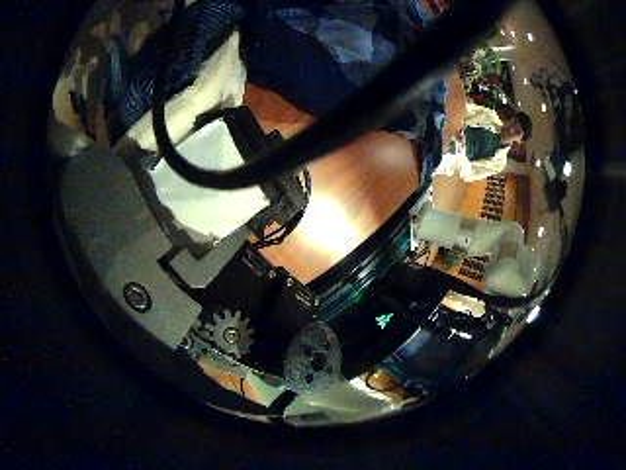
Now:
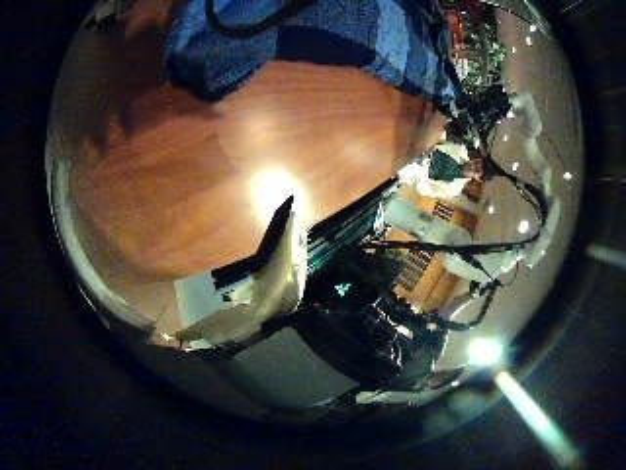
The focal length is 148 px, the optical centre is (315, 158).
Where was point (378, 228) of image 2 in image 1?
[418, 246]
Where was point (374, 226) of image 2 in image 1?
[412, 246]
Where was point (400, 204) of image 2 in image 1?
[435, 216]
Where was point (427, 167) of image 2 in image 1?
[463, 150]
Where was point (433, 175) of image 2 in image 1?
[472, 156]
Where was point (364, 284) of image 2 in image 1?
[405, 314]
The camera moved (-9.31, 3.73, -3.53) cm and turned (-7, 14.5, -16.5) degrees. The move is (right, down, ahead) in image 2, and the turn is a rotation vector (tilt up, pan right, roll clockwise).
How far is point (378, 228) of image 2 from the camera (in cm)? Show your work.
In image 1: (418, 246)
Lens distortion: too large to triangulate
Depth ~ 47.0 cm
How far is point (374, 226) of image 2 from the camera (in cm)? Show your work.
In image 1: (412, 246)
Lens distortion: too large to triangulate
Depth ~ 45.6 cm
